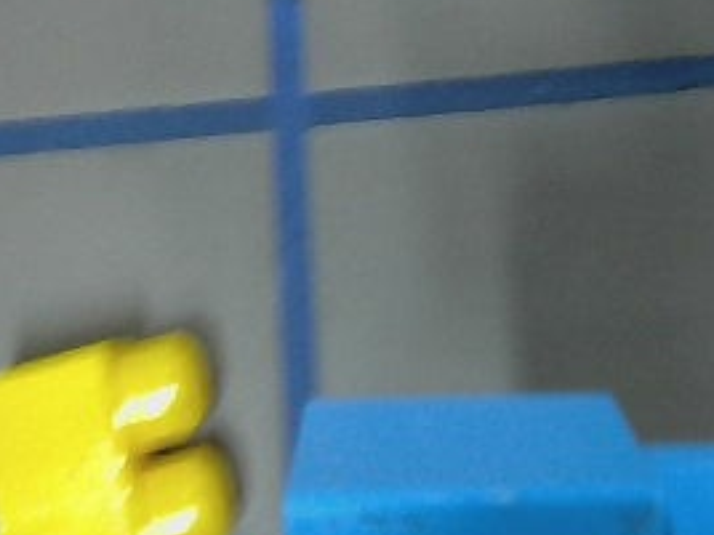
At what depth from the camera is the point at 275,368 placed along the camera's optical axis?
1.190 ft

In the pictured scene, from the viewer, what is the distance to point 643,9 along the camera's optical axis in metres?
0.352

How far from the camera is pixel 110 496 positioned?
336 millimetres

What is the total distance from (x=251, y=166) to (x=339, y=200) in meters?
0.028

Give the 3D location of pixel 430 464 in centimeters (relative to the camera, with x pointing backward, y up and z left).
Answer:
(-13.1, -2.1, -0.8)

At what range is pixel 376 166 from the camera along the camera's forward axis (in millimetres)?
359

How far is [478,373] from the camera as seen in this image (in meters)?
0.358

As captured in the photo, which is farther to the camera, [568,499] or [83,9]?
[83,9]

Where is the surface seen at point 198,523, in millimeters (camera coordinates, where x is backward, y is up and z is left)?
(-340, -68, 42)

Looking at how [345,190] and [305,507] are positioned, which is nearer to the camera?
[305,507]

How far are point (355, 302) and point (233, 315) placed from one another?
36 mm

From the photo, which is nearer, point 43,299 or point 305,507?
point 305,507

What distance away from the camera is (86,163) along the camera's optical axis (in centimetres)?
36.7

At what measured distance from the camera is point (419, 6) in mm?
358

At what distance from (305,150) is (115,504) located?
11.0 centimetres

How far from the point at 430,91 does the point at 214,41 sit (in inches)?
2.55

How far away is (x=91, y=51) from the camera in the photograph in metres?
0.366

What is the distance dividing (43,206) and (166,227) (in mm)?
36

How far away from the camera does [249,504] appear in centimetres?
36.4

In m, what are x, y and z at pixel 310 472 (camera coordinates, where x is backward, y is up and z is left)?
(-0.131, -0.021, 0.005)

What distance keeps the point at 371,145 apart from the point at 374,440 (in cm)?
22.8
